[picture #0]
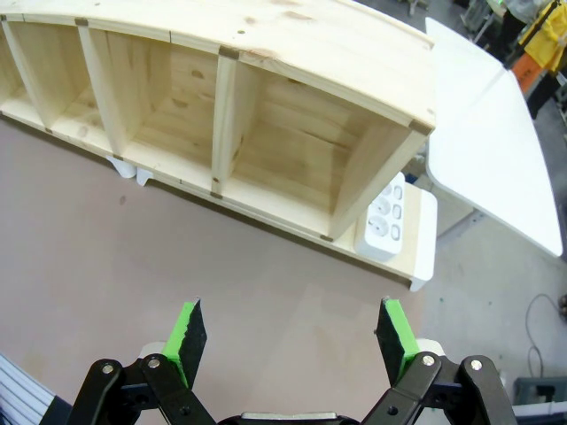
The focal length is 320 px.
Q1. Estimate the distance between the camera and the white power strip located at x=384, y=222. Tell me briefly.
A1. 51.8 cm from the camera.

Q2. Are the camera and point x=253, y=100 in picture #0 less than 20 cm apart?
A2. No

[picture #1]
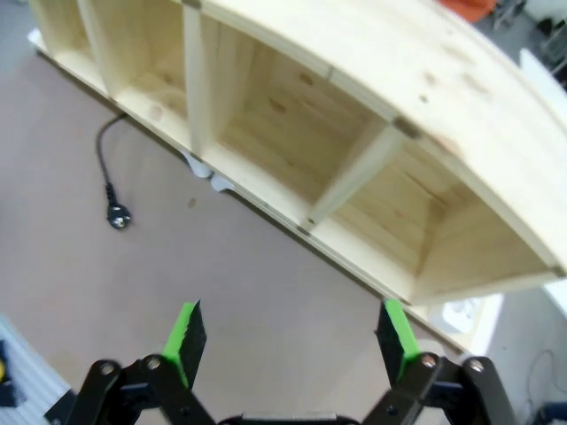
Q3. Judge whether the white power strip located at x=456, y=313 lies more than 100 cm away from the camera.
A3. No

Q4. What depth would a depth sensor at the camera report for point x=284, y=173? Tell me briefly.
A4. Estimated at 46.4 cm.

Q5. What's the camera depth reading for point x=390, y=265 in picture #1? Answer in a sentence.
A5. Its depth is about 45.6 cm.

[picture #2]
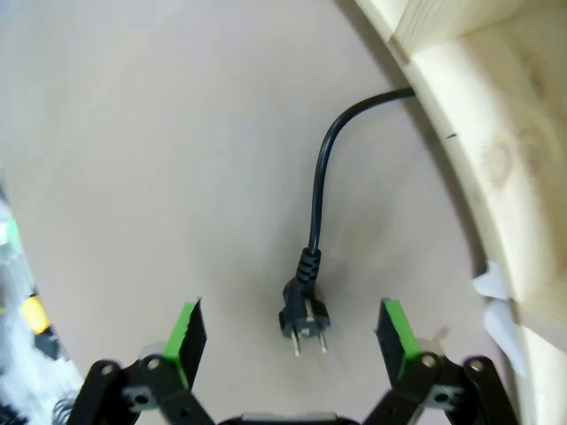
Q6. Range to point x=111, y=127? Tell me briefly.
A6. About 25.1 cm.

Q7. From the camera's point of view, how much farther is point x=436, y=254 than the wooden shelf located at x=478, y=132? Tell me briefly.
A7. 7.4 cm farther.

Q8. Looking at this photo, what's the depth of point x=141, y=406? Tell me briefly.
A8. 8.7 cm.

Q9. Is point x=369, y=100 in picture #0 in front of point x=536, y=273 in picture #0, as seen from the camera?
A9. Yes

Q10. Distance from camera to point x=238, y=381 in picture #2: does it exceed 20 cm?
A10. Yes

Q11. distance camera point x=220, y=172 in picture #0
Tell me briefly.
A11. Approximately 45.1 cm.

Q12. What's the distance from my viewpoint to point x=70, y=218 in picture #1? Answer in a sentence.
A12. It's about 43.7 cm away.

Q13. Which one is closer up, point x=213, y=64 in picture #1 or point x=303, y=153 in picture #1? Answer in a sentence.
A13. It looks like point x=213, y=64 in picture #1 is nearer.

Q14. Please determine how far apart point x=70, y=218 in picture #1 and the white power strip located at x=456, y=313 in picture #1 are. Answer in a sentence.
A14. I get 63.0 cm.

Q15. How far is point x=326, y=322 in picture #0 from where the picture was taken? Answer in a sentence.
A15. The depth is 51.1 cm.

